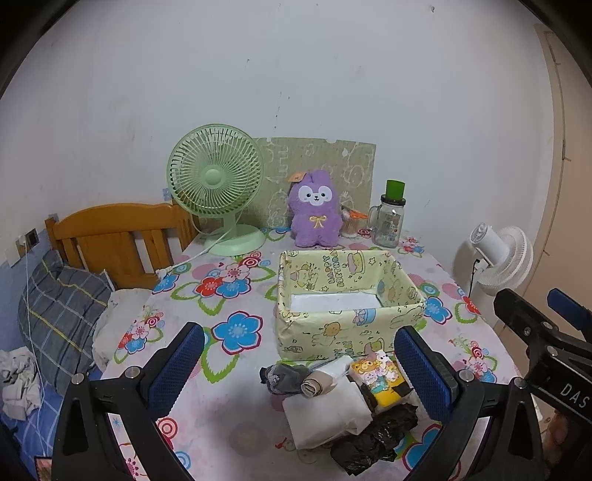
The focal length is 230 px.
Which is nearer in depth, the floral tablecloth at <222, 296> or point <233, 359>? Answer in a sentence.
The floral tablecloth at <222, 296> and point <233, 359> differ in depth, and the closer of them is point <233, 359>.
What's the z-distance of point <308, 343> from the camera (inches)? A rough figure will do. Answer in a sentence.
The distance from the camera to point <308, 343> is 11 inches.
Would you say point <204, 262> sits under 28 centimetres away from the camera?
No
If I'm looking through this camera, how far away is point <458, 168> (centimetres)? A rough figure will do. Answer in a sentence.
The estimated depth of point <458, 168> from the camera is 62 centimetres.
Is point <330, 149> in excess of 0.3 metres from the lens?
Yes
